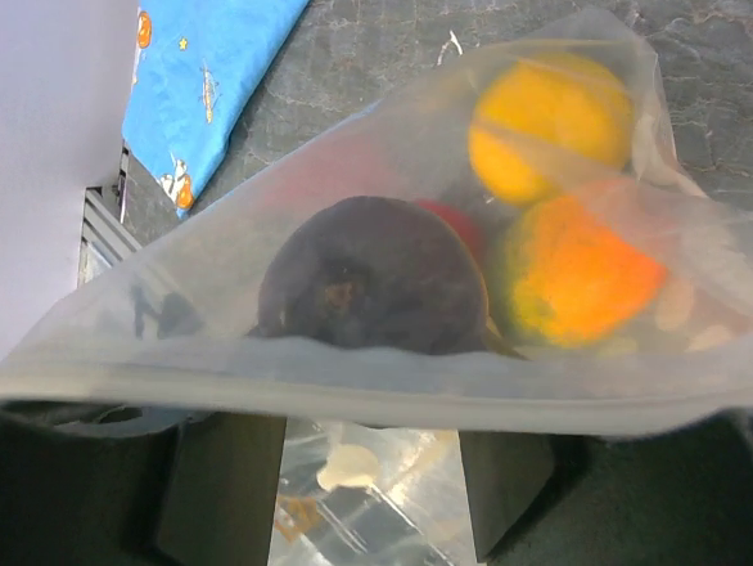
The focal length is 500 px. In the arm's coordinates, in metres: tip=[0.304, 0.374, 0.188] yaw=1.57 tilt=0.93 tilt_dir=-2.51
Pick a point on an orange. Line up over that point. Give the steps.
Orange: pixel (562, 99)
Where the gripper would land: (560, 245)
Gap right in the image: about 0.012 m
Gap up in the image: about 0.073 m
Image right, in the arm's axes = (cos(yaw), sin(yaw)) = (cos(1.57), sin(1.57)) = (0.001, 1.000)
Image up, in the arm's axes = (-sin(yaw), cos(yaw)) = (-1.000, 0.001)
Move = gap right * image right + gap up * image up = 0.012 * (0.001, 1.000) + 0.073 * (-1.000, 0.001) = (-0.073, 0.012) m
Target = tip + move = (0.304, 0.374) + (-0.073, 0.012) = (0.231, 0.386) m
Length of the move = sqrt((-0.073)^2 + 0.012^2) = 0.074 m
Lined up before the move (within 0.02 m)? 0.074 >= 0.02, so no
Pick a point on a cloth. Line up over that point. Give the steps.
Cloth: pixel (219, 13)
Where the gripper would land: (560, 245)
Gap right in the image: about -0.270 m
Gap up in the image: about 0.162 m
Image right, in the arm's axes = (cos(yaw), sin(yaw)) = (cos(1.57), sin(1.57)) = (0.001, 1.000)
Image up, in the arm's axes = (-sin(yaw), cos(yaw)) = (-1.000, 0.001)
Move = gap right * image right + gap up * image up = -0.270 * (0.001, 1.000) + 0.162 * (-1.000, 0.001) = (-0.162, -0.270) m
Target = tip + move = (0.304, 0.374) + (-0.162, -0.270) = (0.142, 0.104) m
Length of the move = sqrt((-0.162)^2 + (-0.270)^2) = 0.315 m
Lined up before the move (within 0.02 m)? 0.315 >= 0.02, so no
